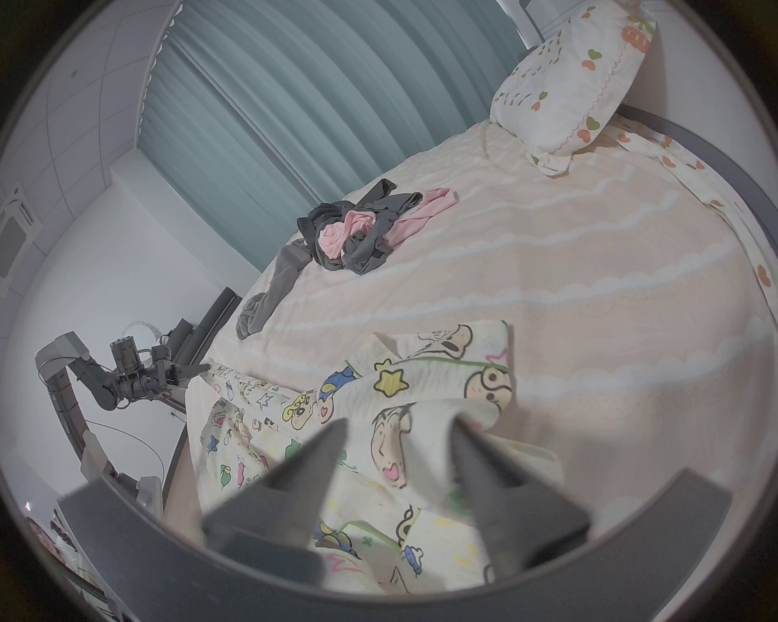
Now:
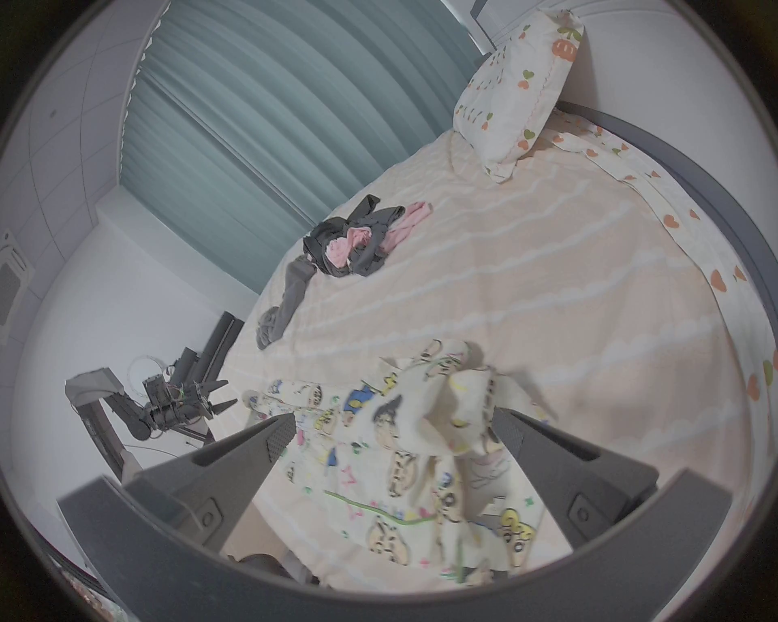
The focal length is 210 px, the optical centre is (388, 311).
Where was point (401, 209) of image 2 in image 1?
[418, 196]
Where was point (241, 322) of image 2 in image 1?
[239, 300]
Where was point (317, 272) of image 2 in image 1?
[312, 261]
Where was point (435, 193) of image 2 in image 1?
[464, 180]
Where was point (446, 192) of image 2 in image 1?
[478, 180]
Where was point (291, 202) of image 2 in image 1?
[305, 182]
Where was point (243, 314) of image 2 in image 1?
[243, 292]
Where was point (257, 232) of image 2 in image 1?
[267, 210]
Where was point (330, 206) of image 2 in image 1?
[344, 191]
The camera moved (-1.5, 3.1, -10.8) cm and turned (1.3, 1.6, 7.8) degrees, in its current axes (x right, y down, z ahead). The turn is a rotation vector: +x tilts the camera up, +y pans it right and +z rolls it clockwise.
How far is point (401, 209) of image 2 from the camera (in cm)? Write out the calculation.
Same point in image 1: (418, 196)
Lens distortion: too large to triangulate
Depth by eye: about 54.0 cm
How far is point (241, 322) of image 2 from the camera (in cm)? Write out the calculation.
Same point in image 1: (239, 300)
Lens distortion: too large to triangulate
Depth by eye: about 237.8 cm
